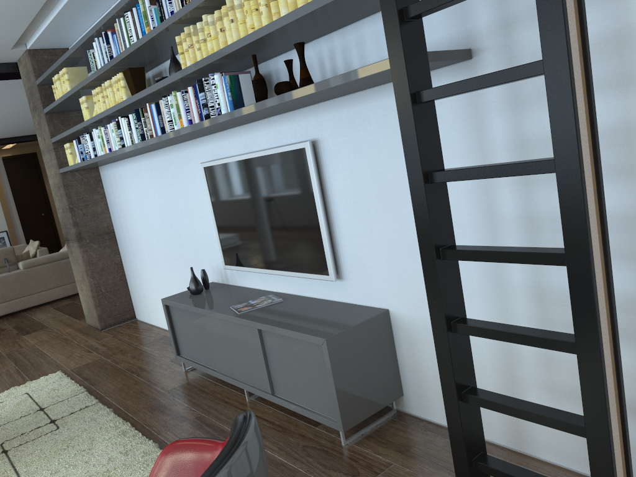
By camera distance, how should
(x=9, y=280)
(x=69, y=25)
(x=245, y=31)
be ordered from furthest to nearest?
(x=9, y=280) → (x=69, y=25) → (x=245, y=31)

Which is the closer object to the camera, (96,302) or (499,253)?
(499,253)

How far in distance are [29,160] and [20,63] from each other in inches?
417

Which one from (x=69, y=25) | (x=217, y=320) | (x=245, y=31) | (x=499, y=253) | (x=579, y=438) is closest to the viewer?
(x=499, y=253)

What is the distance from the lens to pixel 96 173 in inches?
234

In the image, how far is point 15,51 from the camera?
5.52 m

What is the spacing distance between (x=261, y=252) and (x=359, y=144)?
1202 mm

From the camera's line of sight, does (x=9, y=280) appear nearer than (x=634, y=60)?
No

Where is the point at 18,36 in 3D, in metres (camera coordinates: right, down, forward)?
(-2.74, -1.85, 5.05)

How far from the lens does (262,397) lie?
3.34 metres

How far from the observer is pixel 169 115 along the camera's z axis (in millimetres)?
3587

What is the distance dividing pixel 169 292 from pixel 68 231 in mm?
1622

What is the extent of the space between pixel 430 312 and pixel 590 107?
857 millimetres

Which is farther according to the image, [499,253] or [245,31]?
[245,31]

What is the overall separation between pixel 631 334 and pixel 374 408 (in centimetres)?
135

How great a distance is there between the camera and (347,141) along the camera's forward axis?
9.42 feet

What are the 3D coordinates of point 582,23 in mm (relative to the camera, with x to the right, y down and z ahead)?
(694, -562, 1442)

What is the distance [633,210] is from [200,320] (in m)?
2.82

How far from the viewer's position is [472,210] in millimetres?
2379

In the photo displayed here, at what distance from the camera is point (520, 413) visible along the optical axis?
1.82 metres

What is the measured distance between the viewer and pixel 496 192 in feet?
7.43

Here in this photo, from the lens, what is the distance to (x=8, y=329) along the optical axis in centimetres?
695

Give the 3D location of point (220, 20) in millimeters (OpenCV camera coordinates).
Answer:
(-521, -1162, 2932)
